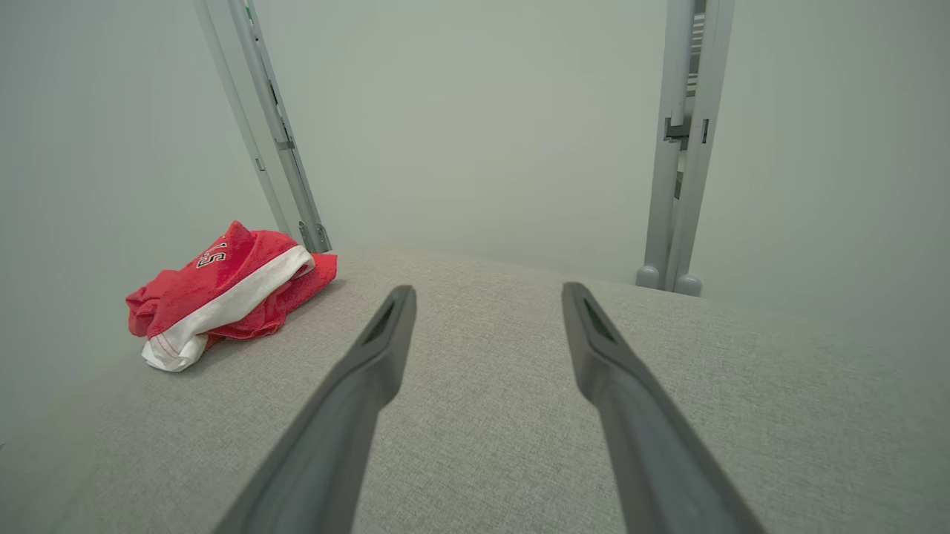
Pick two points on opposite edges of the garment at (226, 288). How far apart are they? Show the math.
True size ≈ 10.5 cm
Edges: (201, 252), (260, 337)
Apparent size = √((260 − 201)² + (337 − 252)²) = 103 px
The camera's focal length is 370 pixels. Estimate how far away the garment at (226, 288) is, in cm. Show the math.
Depth = focal length × true size / apparent size = 370 × 10.5 / 103 = 37.7 cm
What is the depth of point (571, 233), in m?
0.748
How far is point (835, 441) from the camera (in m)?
0.216
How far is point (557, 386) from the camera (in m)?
0.279
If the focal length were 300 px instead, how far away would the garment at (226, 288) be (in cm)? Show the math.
Depth = focal length × true size / apparent size = 300 × 10.5 / 103 = 30.6 cm
